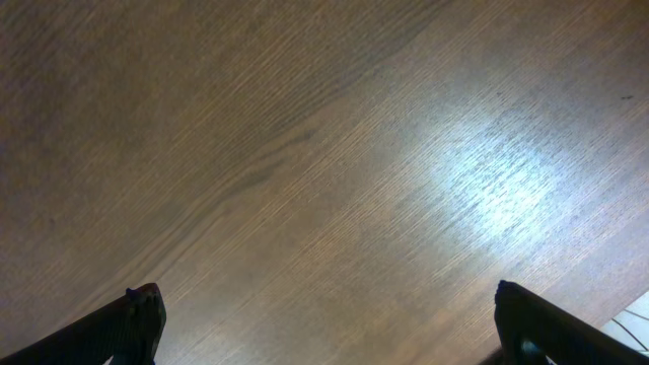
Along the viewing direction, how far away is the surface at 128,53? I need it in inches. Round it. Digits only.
10
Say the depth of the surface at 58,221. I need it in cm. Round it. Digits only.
27
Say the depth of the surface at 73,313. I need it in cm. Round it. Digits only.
29
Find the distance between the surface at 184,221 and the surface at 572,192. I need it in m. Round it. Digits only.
0.36
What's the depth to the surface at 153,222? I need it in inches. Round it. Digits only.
11
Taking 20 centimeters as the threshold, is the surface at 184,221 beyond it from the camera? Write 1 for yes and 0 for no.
1
